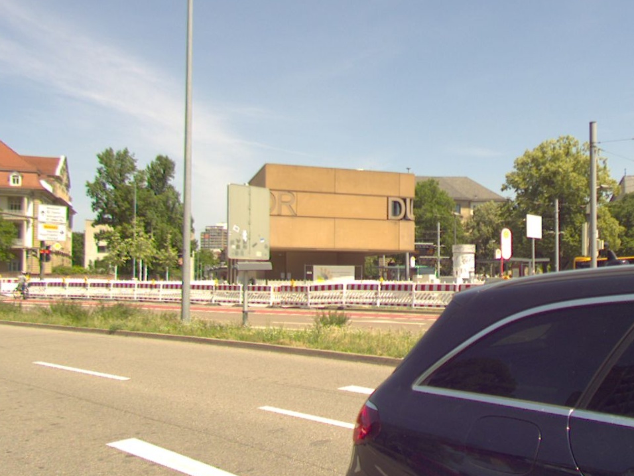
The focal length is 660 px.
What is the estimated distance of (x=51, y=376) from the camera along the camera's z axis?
10151 mm

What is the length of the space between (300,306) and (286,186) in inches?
384

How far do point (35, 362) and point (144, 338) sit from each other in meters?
3.59

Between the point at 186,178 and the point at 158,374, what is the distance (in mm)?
7727

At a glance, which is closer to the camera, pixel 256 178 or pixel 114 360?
pixel 114 360

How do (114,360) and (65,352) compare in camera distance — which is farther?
(65,352)

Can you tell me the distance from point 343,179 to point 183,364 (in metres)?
29.3

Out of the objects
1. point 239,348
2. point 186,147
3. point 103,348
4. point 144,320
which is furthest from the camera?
point 144,320

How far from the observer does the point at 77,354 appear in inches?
499

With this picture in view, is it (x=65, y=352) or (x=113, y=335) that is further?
(x=113, y=335)

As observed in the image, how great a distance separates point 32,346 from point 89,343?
106 cm

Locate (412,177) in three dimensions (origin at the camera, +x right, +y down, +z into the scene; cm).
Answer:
(586, -363, 4044)

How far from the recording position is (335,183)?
39.3 metres

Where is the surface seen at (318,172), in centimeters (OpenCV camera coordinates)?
(12, -370, 3922)

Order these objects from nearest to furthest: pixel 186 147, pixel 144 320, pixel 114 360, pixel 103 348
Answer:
1. pixel 114 360
2. pixel 103 348
3. pixel 186 147
4. pixel 144 320

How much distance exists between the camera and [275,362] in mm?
10807

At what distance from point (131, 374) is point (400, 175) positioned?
104 feet

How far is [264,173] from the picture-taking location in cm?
3847

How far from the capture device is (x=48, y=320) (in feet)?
66.4

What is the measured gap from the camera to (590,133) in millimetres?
24080

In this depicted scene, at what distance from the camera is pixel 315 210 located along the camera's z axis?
39.0 metres

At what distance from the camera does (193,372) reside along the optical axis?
33.0 feet

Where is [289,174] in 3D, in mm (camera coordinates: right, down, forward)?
(-1516, -3555, 38811)
